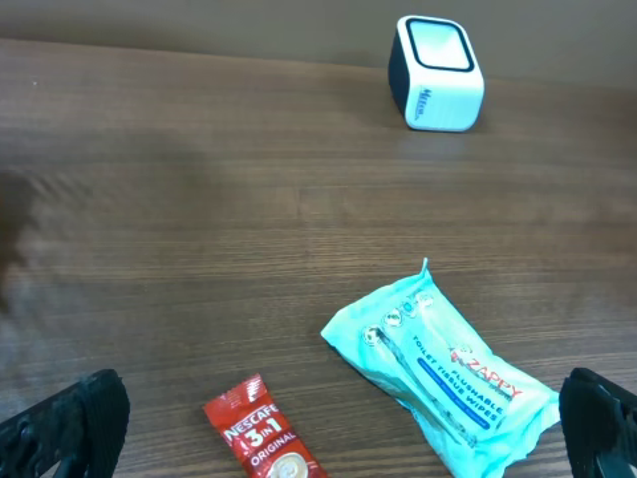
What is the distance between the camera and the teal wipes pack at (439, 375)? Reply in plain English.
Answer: The teal wipes pack at (439, 375) sits 23.4 centimetres from the camera.
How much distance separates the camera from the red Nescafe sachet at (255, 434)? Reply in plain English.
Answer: The red Nescafe sachet at (255, 434) is at a depth of 21.6 centimetres.
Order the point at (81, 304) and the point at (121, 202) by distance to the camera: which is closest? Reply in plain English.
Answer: Between the point at (81, 304) and the point at (121, 202), the one that comes first in depth is the point at (81, 304).
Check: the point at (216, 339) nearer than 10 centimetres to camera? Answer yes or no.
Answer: No
